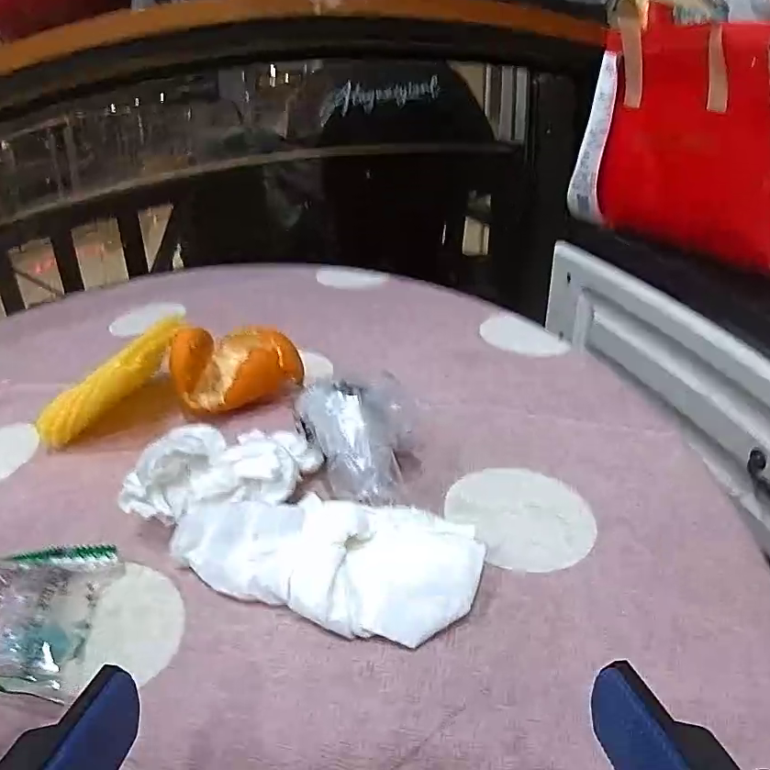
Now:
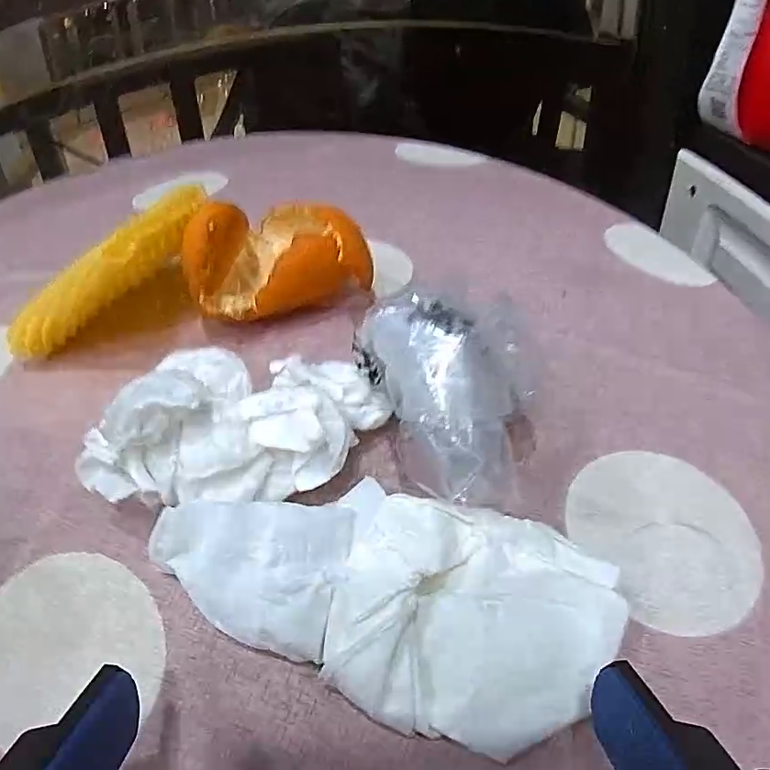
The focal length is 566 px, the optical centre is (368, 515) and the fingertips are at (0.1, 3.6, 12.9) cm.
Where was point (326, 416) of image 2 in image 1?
[281, 456]
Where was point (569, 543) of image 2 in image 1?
[444, 519]
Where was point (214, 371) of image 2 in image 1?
[205, 436]
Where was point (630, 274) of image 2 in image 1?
[498, 354]
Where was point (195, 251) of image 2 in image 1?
[182, 362]
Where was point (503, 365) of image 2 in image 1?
[390, 417]
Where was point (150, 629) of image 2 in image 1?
[172, 602]
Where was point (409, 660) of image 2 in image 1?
[344, 587]
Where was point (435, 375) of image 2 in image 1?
[345, 424]
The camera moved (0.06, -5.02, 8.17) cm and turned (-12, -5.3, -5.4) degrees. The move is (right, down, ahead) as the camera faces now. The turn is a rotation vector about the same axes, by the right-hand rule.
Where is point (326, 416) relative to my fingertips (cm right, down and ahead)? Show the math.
In image 1: (281, 456)
Lens distortion: small
With the camera's turn undone = (281, 456) rotated by (12, 5.3, 5.4) degrees = (343, 327)
Disparity in y = 327 - 416 = -89 px
Pixels from centre = 327 - 515 = -188 px
Depth = (focal length * move down - pixels from centre * move ahead) / disparity = (566 * (-5.02) - (-188) * 8.17) / (-89) = (-2841.32 - (-1535.96)) / (-89) = -1305.36 / (-89) = 14.7 cm
Right of the camera = (x - centre x) * depth / focal length = (326 - 368) * 14.7 / 566 = -1.1 cm
Down from the camera = (y - centre y) * depth / focal length = (416 - 515) * 14.7 / 566 = -2.6 cm
From the fingertips = (right, down, depth) - fingertips = (-1.1, -2.6, 14.7) - (0.1, 3.6, 12.9) = (-1.2, -6.2, 1.8) cm
Would closing now pinch that exact spot? no
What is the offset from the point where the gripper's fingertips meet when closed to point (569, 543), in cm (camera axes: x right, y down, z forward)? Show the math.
In image 1: (444, 519)
Lens distortion: small
With the camera's turn undone = (444, 519) rotated by (12, 5.3, 5.4) degrees = (505, 408)
Disparity in y = 408 - 543 = -135 px
Pixels from centre = 408 - 515 = -107 px
Depth = (focal length * move down - pixels from centre * move ahead) / disparity = (566 * (-5.02) - (-107) * 8.17) / (-135) = (-2841.32 - (-874.19)) / (-135) = -1967.13 / (-135) = 14.6 cm
Right of the camera ~ 5.4 cm
Down from the camera ~ 0.8 cm
From the fingertips = (right, down, depth) - fingertips = (5.4, 0.8, 14.6) - (0.1, 3.6, 12.9) = (5.3, -2.8, 1.7) cm
Would closing now pinch that exact spot? no
